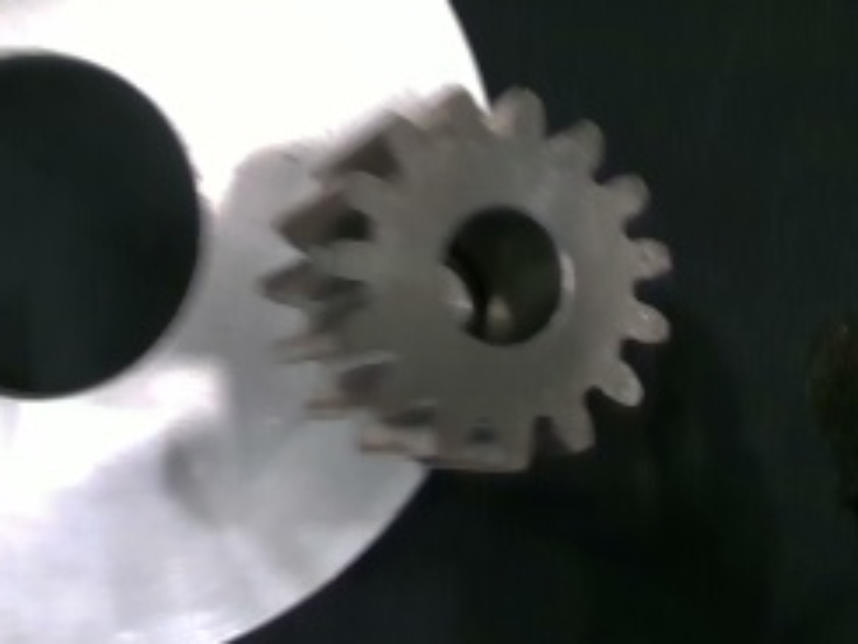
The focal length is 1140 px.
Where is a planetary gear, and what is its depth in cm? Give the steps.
Pixel: (467, 274)
Edges: (409, 116), (533, 454)
Span in pixels = sqrt((533 - 409)**2 + (454 - 116)**2) = 360 px
Physical span ~ 4.5 cm
Distance from the camera = focal length * physical span / span in pixels = 1140 * 4.5 / 360 = 14.2 cm
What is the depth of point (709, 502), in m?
0.18
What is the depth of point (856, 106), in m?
0.17
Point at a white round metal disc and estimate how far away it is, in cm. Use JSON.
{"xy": [117, 519], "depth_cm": 16.9}
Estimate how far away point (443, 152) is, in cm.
13.8
